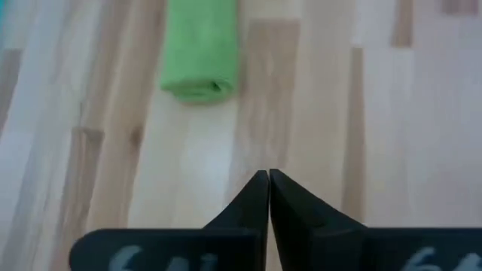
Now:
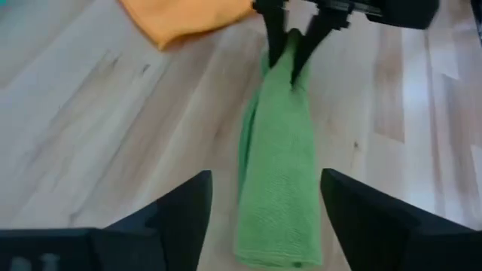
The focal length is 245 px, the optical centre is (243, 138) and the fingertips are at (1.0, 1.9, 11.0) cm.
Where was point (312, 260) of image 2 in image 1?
[225, 78]
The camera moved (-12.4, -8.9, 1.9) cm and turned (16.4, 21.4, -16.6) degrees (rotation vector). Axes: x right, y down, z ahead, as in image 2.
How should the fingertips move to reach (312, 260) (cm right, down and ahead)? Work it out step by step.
In image 1: (225, 78)
Lens distortion: small
With the camera's turn undone = (225, 78) rotated by (-16.4, -21.4, 16.6) degrees = (138, 130)
Disparity in x = 138 - 312 = -174 px
Pixels from centre = 138 - 243 = -105 px
Depth = (focal length * move right - pixels from centre * move ahead) / disparity = (245 * (-12.4) - (-105) * 1.9) / (-174) = (-3038 - (-199.5)) / (-174) = -2838.5 / (-174) = 16.3 cm
Right of the camera = (x - centre x) * depth / focal length = (312 - 243) * 16.3 / 245 = 4.6 cm
Down from the camera = (y - centre y) * depth / focal length = (260 - 138) * 16.3 / 245 = 8.1 cm
Offset = (right, down, depth) - fingertips = (4.6, 8.1, 16.3) - (1.0, 1.9, 11.0) = (3.6, 6.2, 5.3) cm
Between the fingers? no
